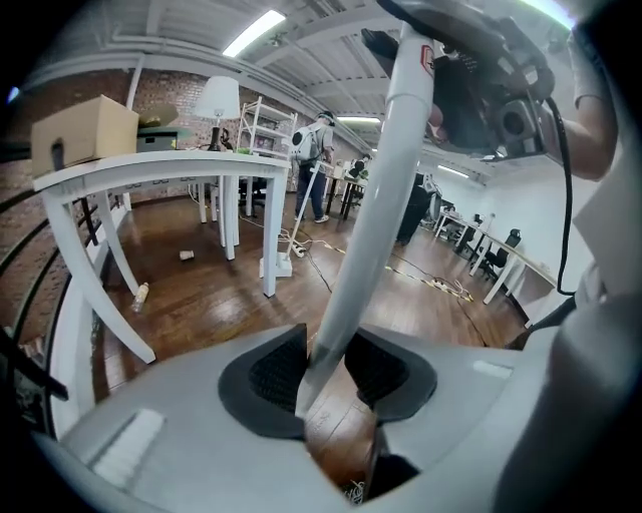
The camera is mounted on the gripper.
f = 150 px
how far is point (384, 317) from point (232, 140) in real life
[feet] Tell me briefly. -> The straight-line distance between point (232, 140) and point (384, 317) is 12.7 feet.
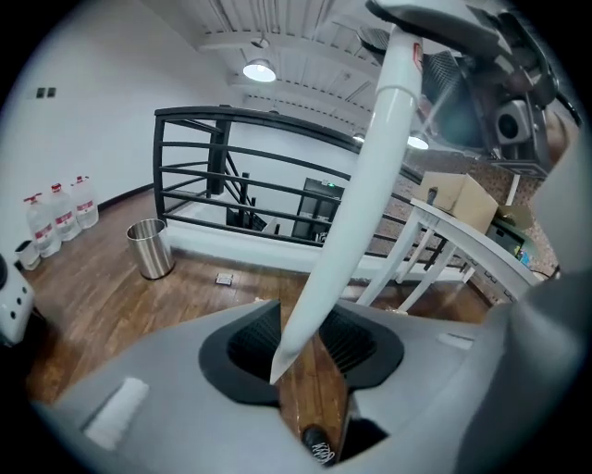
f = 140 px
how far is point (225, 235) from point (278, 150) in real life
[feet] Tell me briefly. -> The straight-line distance between point (278, 150) and point (225, 235) is 16.9 feet.
